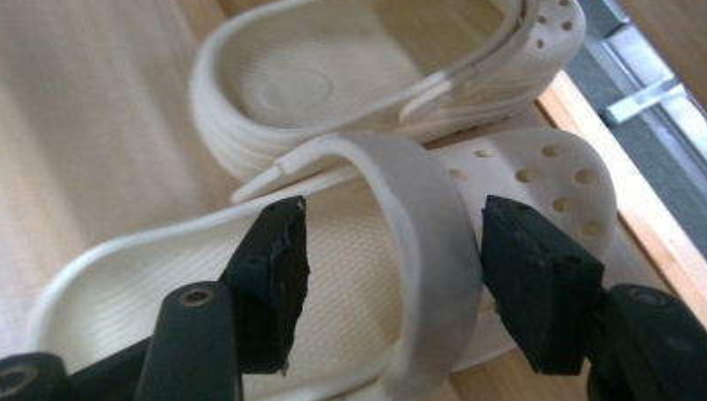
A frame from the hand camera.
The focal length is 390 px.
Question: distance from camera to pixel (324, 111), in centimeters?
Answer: That's 20.2 centimeters.

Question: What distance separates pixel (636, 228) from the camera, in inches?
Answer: Maybe 11.3 inches.

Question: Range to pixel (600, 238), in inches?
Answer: It's 6.9 inches away.

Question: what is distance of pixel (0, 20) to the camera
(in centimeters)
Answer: It's 21.4 centimeters away.

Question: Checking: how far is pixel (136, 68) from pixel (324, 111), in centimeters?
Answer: 11.7 centimeters

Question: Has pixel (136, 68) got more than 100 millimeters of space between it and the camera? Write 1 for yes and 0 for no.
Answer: 1

